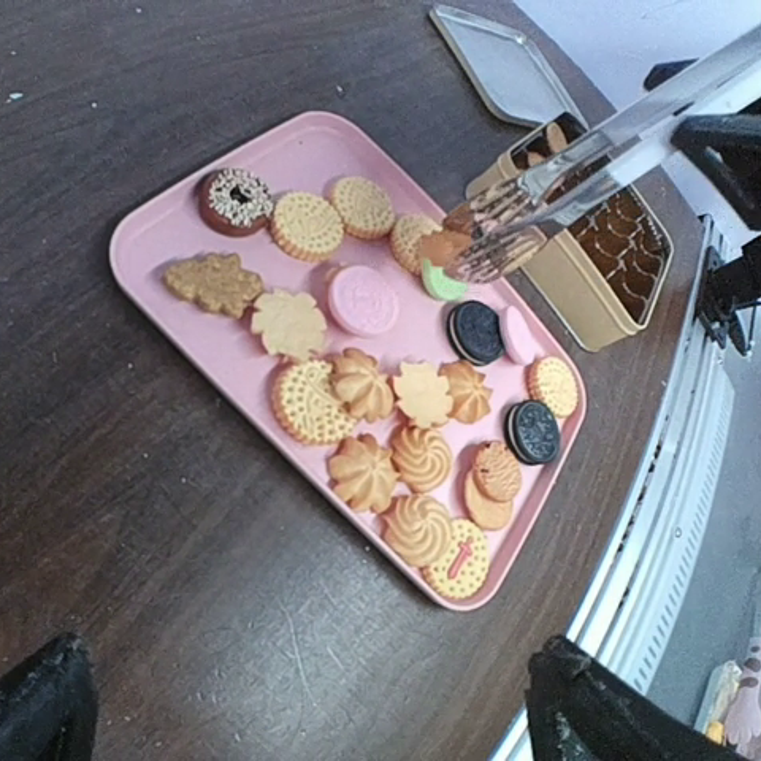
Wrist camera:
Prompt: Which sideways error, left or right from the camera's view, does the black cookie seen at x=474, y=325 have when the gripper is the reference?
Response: right

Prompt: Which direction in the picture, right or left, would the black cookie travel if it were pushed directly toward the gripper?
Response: left

